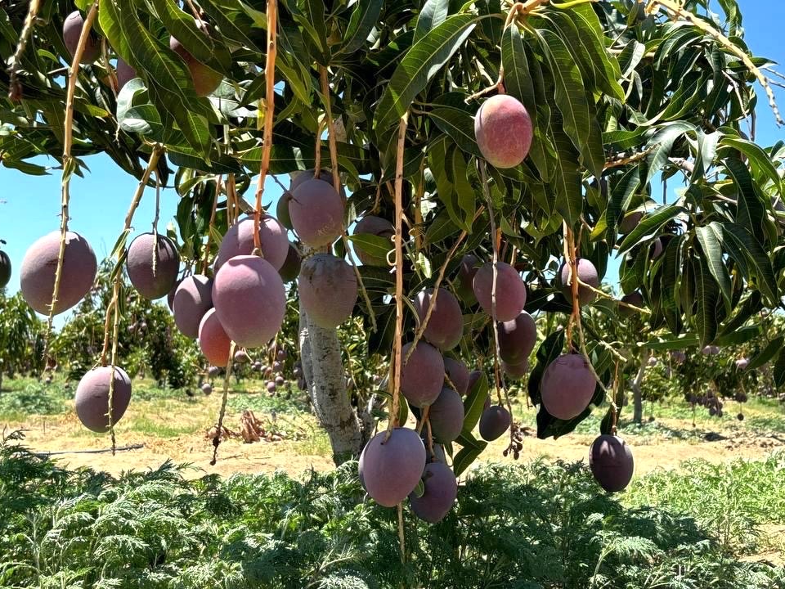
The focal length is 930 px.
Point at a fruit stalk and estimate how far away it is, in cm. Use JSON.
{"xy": [398, 283], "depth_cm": 114.1}
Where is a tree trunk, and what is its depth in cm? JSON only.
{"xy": [329, 388], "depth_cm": 260.9}
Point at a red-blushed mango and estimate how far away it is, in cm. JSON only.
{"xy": [249, 300], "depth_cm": 108.5}
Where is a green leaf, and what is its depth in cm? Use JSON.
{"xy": [574, 101], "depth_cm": 125.0}
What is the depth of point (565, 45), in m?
1.25
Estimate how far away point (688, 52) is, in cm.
221.0
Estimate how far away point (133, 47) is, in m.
1.15
